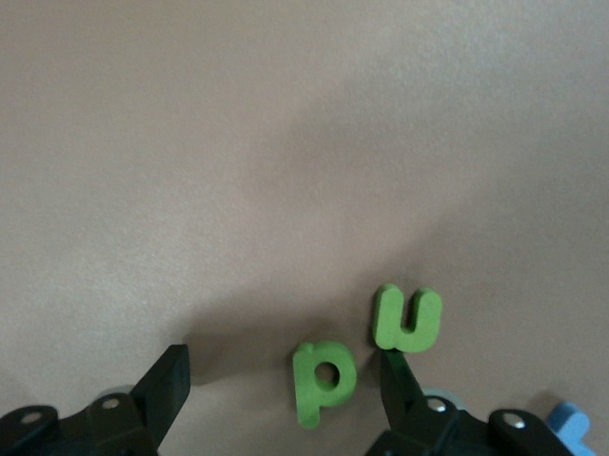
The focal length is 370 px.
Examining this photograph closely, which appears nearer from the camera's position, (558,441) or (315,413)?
(558,441)

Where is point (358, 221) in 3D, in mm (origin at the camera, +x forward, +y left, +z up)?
(144, -20, 4)

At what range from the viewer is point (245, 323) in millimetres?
150

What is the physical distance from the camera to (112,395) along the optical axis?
0.362 feet

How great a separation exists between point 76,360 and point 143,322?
0.111 feet

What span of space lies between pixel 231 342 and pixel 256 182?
0.066 m

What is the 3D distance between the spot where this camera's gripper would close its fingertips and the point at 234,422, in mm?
29

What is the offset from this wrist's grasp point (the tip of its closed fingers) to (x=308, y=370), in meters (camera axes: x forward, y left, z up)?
(-0.022, -0.011, 0.008)

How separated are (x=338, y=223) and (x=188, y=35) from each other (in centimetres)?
9.3

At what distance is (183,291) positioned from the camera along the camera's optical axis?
149 millimetres

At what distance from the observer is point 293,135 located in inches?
5.61

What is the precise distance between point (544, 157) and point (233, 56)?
12.5 cm

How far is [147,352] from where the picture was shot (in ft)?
0.499

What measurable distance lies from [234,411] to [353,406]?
0.162ft

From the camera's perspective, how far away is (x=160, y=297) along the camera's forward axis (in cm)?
15.0

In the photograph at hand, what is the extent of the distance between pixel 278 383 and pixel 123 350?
66 millimetres

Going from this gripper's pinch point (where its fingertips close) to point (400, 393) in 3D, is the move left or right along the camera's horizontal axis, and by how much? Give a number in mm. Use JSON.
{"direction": "right", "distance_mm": 41}

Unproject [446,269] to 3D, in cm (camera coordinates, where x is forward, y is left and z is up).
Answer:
(14.5, -5.5, -1.5)

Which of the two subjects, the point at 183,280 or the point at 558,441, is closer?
the point at 558,441

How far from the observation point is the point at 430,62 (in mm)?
138

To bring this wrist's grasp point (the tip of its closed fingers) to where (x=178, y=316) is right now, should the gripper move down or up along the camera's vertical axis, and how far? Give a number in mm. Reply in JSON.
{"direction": "up", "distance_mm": 28}

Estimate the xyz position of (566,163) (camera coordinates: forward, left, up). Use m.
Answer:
(0.139, -0.099, 0.026)

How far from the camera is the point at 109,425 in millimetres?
97

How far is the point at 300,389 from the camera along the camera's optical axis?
0.143 metres

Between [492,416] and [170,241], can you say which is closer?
[492,416]
